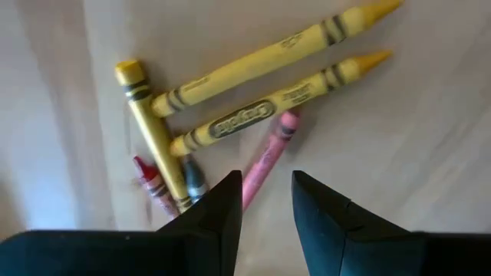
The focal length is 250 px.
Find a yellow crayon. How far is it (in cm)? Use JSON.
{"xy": [345, 72], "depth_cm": 8.7}
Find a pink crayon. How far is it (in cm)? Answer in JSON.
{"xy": [280, 136], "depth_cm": 10.8}
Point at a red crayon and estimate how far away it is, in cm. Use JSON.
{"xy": [150, 179], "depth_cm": 11.9}
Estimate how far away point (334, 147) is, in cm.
11.2
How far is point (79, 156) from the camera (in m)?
0.12
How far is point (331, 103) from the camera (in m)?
0.10
